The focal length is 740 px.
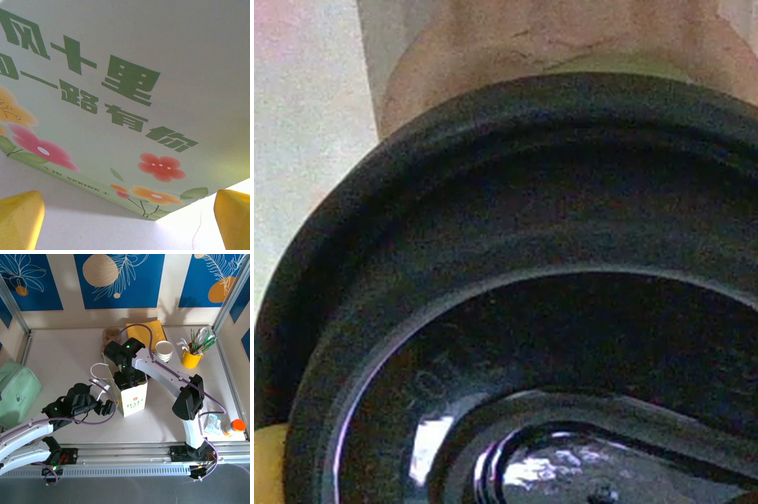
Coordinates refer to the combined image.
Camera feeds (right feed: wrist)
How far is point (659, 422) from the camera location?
0.08m

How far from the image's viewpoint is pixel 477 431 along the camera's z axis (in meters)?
0.08

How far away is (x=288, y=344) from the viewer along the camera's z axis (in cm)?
9.6

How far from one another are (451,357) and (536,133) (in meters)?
0.03

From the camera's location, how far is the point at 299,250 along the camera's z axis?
9.1cm

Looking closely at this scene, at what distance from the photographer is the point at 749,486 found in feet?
0.27

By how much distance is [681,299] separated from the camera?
75 millimetres

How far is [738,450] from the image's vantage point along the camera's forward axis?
3.07 inches

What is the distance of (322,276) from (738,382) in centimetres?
5.0

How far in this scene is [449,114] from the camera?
0.08m

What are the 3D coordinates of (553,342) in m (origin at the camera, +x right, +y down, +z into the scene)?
(0.005, 0.009, 0.079)

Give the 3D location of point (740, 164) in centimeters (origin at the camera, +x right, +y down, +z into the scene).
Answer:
(2.6, -1.0, 8.1)

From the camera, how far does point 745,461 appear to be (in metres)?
0.08

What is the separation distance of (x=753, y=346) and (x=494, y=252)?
0.03m

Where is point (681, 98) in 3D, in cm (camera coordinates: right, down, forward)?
(1.9, -1.7, 7.9)

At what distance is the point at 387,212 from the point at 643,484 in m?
0.04

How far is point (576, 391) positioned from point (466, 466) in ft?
0.05

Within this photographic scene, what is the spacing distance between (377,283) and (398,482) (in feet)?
0.08
